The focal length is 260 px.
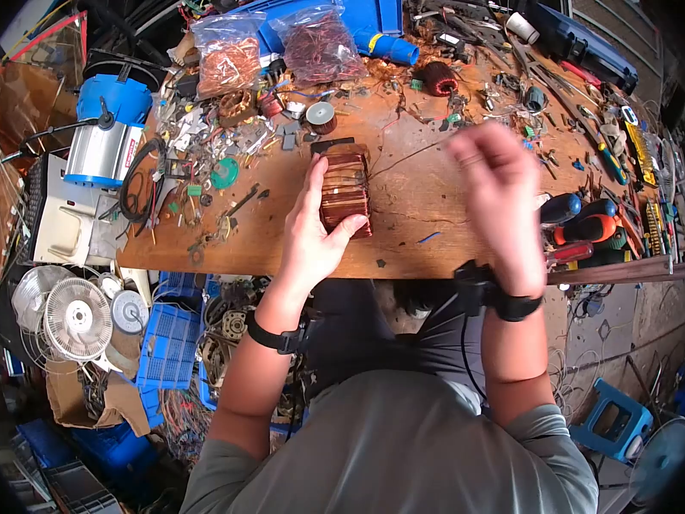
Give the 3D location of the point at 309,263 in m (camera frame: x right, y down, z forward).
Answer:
(-0.038, 0.007, 0.299)

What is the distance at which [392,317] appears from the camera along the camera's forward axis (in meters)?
1.092

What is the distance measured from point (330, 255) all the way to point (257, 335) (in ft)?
0.469

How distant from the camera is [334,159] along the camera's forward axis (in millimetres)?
317

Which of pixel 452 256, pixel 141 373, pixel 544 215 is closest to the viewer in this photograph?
pixel 544 215

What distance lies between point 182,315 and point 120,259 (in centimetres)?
58.4

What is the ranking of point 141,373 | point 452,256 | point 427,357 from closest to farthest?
point 452,256 → point 427,357 → point 141,373

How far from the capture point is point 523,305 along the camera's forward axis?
8.24 inches

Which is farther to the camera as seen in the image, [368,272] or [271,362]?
[368,272]

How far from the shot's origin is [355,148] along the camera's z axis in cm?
33.2

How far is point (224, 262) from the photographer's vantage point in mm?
478

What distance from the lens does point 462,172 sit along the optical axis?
0.194 metres

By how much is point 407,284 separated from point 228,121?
84.1 cm

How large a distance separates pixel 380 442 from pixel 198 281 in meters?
1.183

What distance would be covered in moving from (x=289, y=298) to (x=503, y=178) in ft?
0.840

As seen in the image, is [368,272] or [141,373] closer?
[368,272]

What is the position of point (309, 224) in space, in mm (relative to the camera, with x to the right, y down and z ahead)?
(-37, -37, 295)

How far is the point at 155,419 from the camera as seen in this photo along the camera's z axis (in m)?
1.083

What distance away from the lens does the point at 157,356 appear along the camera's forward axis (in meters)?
0.875

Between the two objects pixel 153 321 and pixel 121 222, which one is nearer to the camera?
pixel 121 222

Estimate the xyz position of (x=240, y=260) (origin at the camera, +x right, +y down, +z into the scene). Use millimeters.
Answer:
(-192, 7, 472)

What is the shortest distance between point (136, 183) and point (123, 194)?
5.4 centimetres

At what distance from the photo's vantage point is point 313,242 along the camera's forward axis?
0.297 metres
